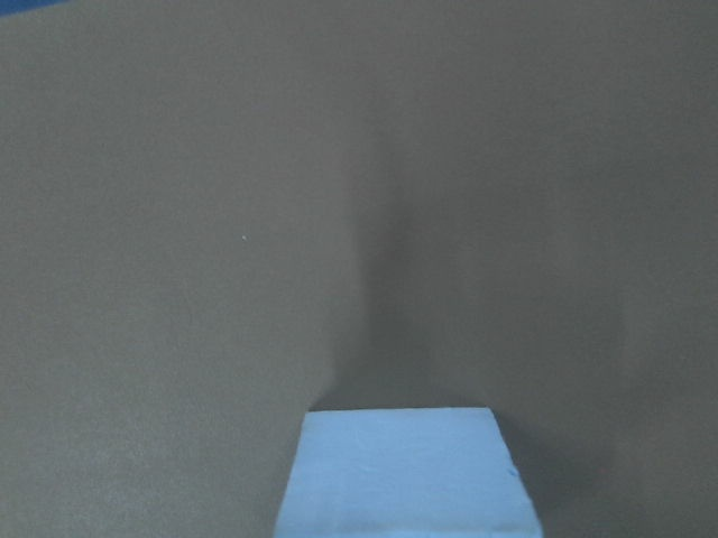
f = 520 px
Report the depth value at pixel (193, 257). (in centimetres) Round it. approximately 17 cm
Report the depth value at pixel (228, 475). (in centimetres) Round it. approximately 19 cm
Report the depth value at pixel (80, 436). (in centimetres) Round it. approximately 19 cm
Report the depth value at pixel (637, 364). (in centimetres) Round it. approximately 17 cm
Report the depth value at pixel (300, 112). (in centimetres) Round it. approximately 16 cm
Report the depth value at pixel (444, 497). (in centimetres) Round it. approximately 13 cm
